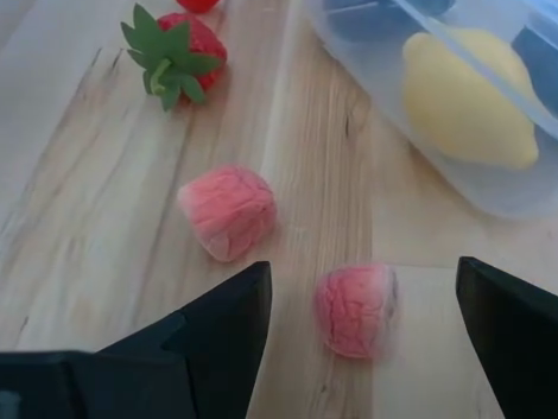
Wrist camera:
I'm about to grab the pink fruit at (226,201). How wide is it, in centimetres? Round it. Leave out the unit.
3
Work out whether the pink fruit at (226,201) or the strawberry at (178,51) is the more distant one.
strawberry
Depth reading at the yellow lemon at (463,116), in centimetres? Round it. Leave out the unit.
12
